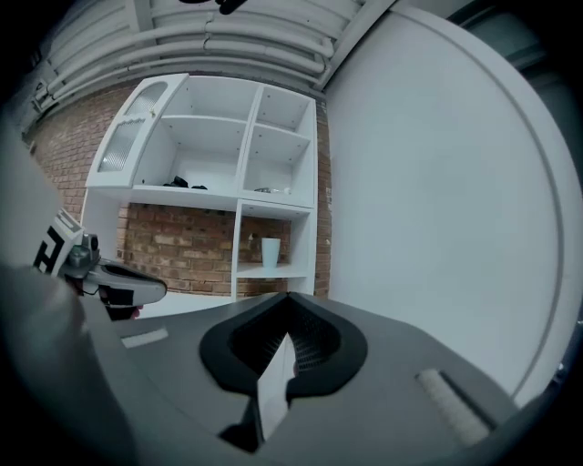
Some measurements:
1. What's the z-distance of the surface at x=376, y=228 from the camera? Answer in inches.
Estimated at 24.1 inches.
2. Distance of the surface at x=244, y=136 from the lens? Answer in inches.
18.4 inches.
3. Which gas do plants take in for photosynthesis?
Carbon dioxide
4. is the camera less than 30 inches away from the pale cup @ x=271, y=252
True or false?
True
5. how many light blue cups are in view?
One
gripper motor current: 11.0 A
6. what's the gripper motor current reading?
The gripper motor current is 11.0 A.
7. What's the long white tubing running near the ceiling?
It looks like pipes running along the ceiling.
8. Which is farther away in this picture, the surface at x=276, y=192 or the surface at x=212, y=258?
the surface at x=212, y=258
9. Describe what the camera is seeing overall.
A fisheye view of a white shelving unit with an open glass-paned door, set against a brick wall. A large plain white panel fills the right side, and white pipes run along the ceiling. Part of a grey and black gripper shows at the bottom, with another piece of robot hardware at the left.
